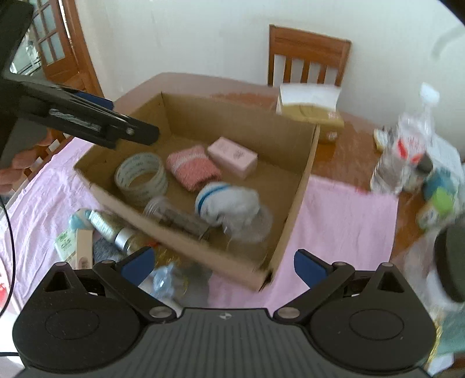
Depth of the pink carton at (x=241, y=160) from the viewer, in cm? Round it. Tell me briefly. Measured from the camera, the pink carton at (x=241, y=160) is 35 centimeters away.
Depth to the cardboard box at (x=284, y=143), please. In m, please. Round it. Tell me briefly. The cardboard box at (x=284, y=143) appears at a camera distance of 0.32 meters.
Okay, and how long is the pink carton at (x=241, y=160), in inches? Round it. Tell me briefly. Measured end to end, the pink carton at (x=241, y=160) is approximately 3 inches.
